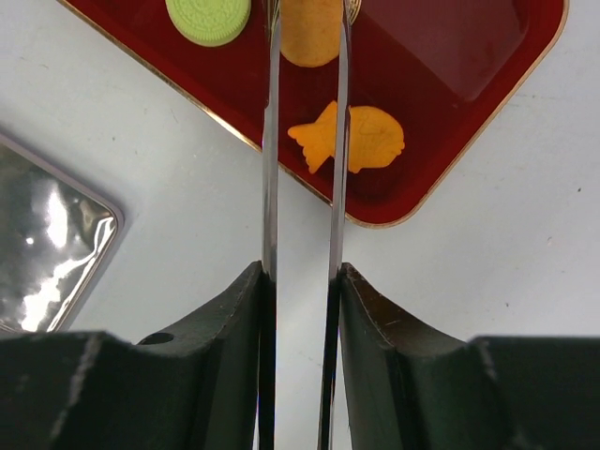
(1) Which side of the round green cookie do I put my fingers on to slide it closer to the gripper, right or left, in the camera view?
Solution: left
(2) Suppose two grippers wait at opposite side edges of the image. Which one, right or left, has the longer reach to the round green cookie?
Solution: right
